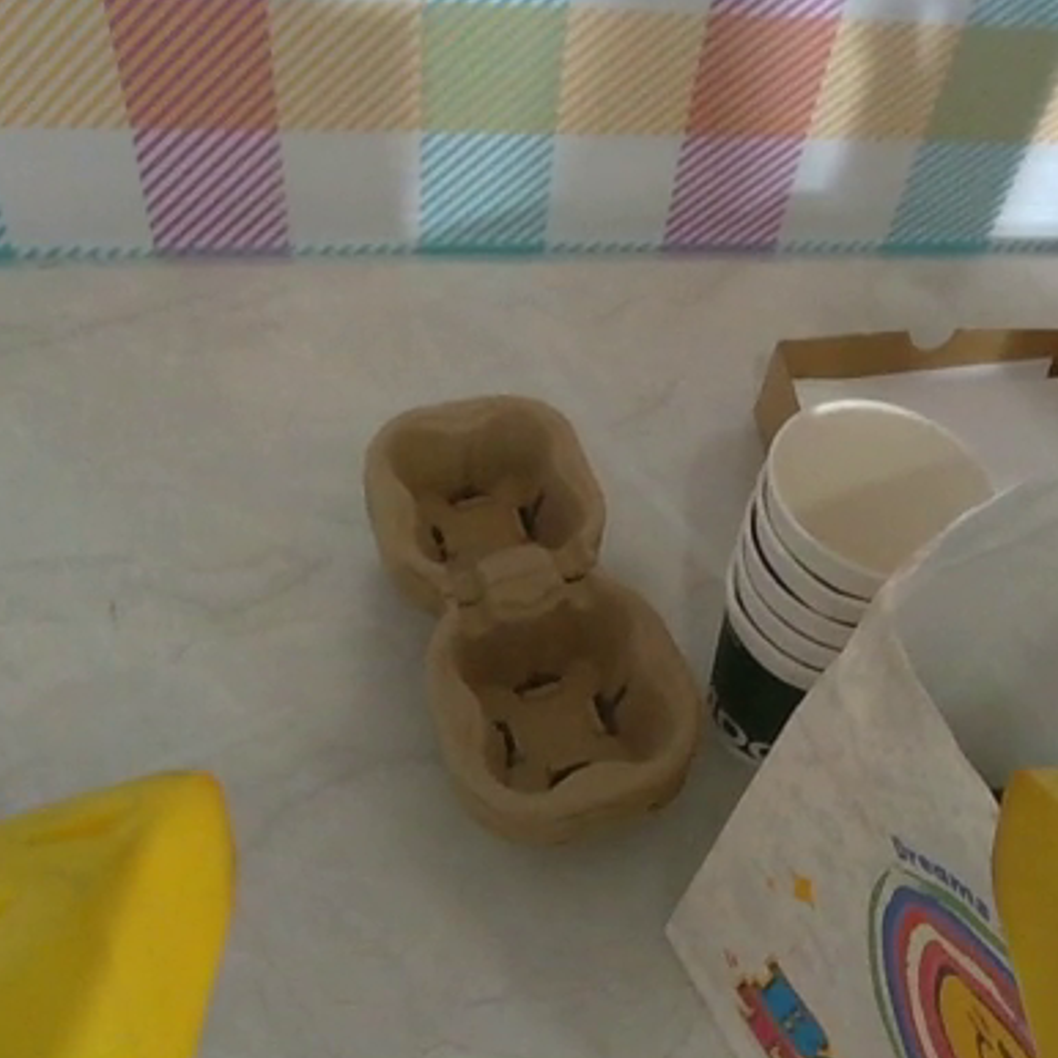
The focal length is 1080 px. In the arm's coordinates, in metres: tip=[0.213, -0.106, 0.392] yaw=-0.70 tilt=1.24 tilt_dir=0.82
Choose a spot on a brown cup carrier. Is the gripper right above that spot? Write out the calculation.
Brown cup carrier: pixel (560, 692)
Going straight down, the gripper lands: below the image
Error right in the image ≈ 0.031 m
Error up in the image ≈ 0.217 m
Image right, in the arm's axes = (cos(yaw), sin(yaw)) = (cos(-0.70), sin(-0.70)) = (0.765, -0.644)
Image up, in the arm's axes = (-sin(yaw), cos(yaw)) = (0.644, 0.765)
Move = error right · image right + error up · image up = 0.031 · (0.765, -0.644) + 0.217 · (0.644, 0.765) = (0.163, 0.146) m
Target = tip + move = (0.213, -0.106) + (0.163, 0.146) = (0.376, 0.040) m
Distance to move = √(0.163² + 0.146²) = 0.219 m
Lined up (within 0.02 m)? 0.219 ≥ 0.02, so no
